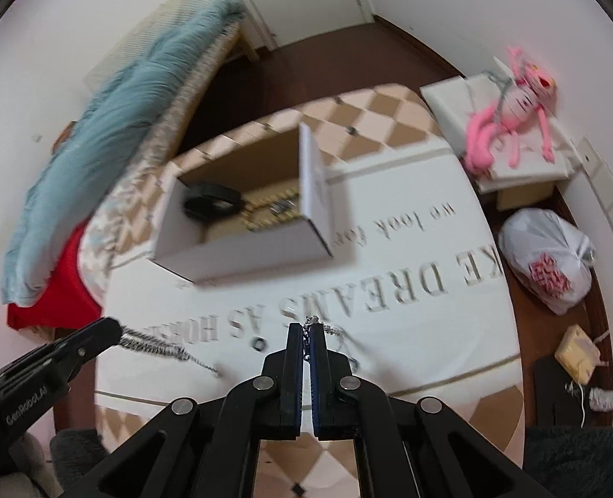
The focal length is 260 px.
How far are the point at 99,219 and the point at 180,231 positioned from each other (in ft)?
1.144

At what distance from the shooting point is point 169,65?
652 mm

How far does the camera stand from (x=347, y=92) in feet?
3.596

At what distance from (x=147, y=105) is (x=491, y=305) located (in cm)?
82.4

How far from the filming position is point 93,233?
1.402ft

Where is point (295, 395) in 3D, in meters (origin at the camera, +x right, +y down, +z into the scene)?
(-0.004, 0.047, 0.074)

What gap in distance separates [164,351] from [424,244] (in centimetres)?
26.2

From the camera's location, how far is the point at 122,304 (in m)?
0.336

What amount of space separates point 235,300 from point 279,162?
161 millimetres

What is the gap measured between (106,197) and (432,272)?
0.659 meters

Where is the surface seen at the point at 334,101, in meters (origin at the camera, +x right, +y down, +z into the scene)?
(0.043, -0.230, 0.358)

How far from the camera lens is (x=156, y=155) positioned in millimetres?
580

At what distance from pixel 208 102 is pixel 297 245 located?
187.7 cm

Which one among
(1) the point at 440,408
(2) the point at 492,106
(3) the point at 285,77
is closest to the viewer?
(1) the point at 440,408

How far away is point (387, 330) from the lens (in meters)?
0.201

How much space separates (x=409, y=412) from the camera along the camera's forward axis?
0.215ft

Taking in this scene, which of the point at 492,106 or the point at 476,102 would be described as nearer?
the point at 492,106

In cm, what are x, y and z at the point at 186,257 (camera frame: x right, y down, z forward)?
(-11.6, 0.7, 23.6)

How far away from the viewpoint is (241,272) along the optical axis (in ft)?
0.895

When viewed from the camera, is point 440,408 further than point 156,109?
No

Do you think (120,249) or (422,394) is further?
(120,249)

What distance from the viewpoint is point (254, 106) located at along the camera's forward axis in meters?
1.311

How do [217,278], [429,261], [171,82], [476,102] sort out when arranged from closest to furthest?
[429,261]
[217,278]
[476,102]
[171,82]
